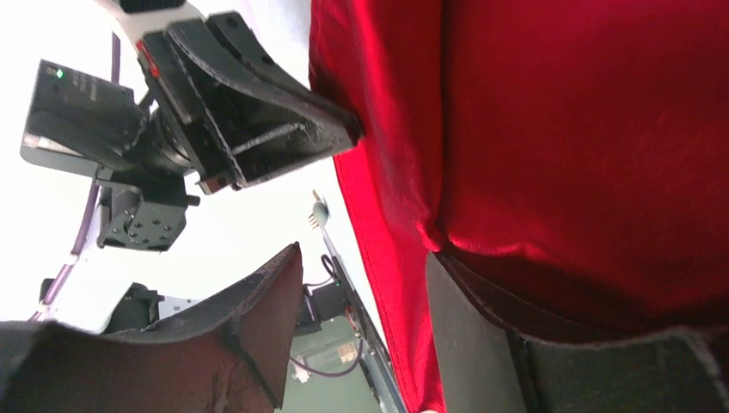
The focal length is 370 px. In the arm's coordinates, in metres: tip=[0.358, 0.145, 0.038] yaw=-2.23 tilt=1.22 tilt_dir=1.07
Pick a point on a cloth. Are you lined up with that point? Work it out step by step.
Cloth: pixel (540, 157)
Where the gripper would land if lowered straight down: (414, 231)
Gap right in the picture ≈ 0.023 m
Gap up in the picture ≈ 0.073 m
Picture right, in the arm's axes = (cos(yaw), sin(yaw)) = (cos(-2.23), sin(-2.23)) = (-0.612, -0.790)
Picture up, in the arm's axes = (-sin(yaw), cos(yaw)) = (0.790, -0.612)
Move = gap right * picture right + gap up * picture up = 0.023 * (-0.612, -0.790) + 0.073 * (0.790, -0.612) = (0.044, -0.063) m
New position = tip + move = (0.358, 0.145) + (0.044, -0.063) = (0.402, 0.082) m
Length of the move = sqrt(0.044^2 + (-0.063)^2) = 0.077 m
Lined up (within 0.02 m)? 0.077 >= 0.02, so no
